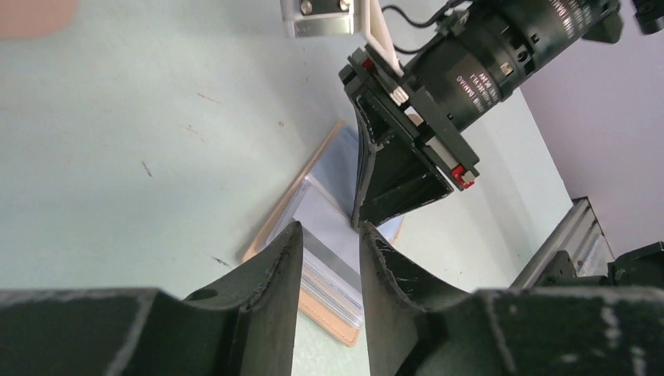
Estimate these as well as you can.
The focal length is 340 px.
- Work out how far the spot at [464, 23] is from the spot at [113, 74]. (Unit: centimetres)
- 21 centimetres
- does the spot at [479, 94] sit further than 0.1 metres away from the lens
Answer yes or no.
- yes
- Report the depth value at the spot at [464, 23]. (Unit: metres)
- 0.19 metres
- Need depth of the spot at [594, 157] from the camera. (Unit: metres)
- 0.61 metres
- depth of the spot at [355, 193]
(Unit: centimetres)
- 28 centimetres
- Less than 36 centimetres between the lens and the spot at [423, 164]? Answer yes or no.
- yes
